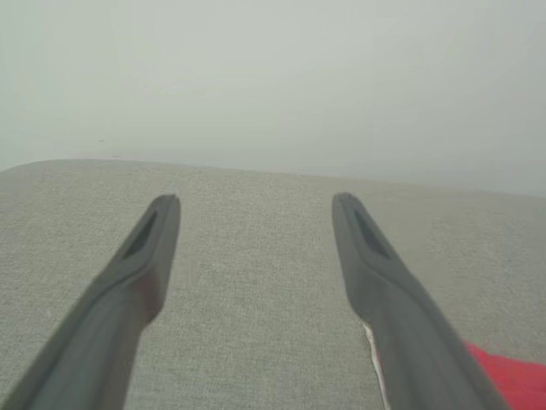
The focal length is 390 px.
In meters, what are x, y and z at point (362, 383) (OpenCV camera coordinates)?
(0.055, 0.109, 0.245)

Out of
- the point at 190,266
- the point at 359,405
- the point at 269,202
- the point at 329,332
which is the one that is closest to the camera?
the point at 359,405

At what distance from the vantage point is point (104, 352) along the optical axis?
0.216 ft

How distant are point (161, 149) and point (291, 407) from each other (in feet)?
1.847

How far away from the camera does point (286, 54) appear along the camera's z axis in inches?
23.21

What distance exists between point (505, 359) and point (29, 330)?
31.9 cm

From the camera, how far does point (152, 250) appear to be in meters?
0.085

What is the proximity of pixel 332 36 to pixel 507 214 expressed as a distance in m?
0.346

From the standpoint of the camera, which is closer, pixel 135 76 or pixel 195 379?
pixel 195 379

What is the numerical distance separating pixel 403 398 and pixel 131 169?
0.471 meters

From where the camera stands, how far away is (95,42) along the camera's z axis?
607 mm

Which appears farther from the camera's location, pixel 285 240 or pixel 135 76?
pixel 135 76

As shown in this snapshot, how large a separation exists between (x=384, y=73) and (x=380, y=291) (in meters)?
0.584

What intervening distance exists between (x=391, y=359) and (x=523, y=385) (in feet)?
0.773

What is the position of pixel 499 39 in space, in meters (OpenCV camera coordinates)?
(0.336, -0.245, 0.552)

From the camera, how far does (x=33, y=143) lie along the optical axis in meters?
0.723

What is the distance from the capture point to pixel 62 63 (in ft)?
2.070

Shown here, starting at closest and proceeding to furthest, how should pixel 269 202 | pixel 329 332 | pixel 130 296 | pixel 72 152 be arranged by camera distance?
pixel 130 296 → pixel 329 332 → pixel 269 202 → pixel 72 152

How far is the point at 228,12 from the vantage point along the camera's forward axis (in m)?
0.564

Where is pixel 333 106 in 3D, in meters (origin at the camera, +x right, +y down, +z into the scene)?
(0.099, -0.163, 0.627)

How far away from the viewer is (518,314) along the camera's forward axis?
11.75 inches

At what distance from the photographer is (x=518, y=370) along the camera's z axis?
10.05 inches

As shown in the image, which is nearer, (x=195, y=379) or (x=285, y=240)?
(x=195, y=379)
